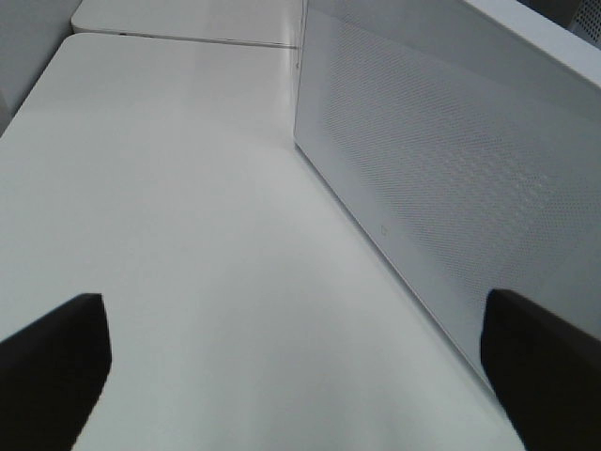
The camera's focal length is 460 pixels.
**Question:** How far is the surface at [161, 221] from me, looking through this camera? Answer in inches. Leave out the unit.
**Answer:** 18.1

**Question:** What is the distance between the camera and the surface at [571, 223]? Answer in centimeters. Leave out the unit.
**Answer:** 25.9

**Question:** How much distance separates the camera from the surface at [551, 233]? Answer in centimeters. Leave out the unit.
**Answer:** 27.3

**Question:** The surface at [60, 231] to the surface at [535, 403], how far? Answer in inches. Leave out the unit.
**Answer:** 17.3

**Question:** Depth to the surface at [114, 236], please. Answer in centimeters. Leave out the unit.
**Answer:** 44.3

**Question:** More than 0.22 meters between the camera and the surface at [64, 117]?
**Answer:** yes

